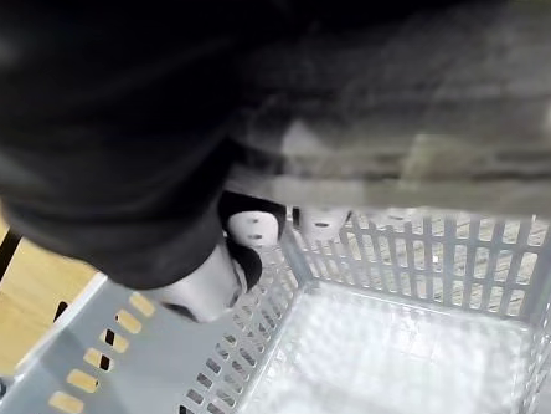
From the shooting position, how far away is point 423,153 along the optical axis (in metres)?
0.058

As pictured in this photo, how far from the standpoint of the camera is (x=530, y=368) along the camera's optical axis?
269 millimetres

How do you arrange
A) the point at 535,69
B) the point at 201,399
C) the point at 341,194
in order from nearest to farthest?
1. the point at 535,69
2. the point at 341,194
3. the point at 201,399

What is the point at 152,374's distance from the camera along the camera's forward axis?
0.218m

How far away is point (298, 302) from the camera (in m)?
0.363

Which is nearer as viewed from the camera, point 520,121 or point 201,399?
point 520,121

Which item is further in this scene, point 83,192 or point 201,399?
point 201,399

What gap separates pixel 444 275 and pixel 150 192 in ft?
0.945

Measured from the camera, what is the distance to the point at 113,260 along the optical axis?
0.237 ft

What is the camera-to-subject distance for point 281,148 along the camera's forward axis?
66 millimetres

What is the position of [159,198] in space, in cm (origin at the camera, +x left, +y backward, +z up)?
(2.0, -6.4, 0.1)

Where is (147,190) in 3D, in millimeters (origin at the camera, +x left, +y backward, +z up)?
(21, -61, 3)

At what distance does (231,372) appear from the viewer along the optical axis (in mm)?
292

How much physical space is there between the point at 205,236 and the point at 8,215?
37 mm

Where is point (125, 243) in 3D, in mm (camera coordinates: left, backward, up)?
(28, -68, -7)

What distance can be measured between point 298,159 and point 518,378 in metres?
0.305

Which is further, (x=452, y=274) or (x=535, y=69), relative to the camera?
(x=452, y=274)

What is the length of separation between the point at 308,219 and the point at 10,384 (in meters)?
0.164

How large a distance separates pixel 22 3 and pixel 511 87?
0.058 metres

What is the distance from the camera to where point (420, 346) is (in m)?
0.311

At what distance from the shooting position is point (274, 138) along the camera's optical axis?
0.066 meters

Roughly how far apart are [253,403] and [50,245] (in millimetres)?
283

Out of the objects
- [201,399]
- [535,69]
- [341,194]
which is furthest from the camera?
[201,399]
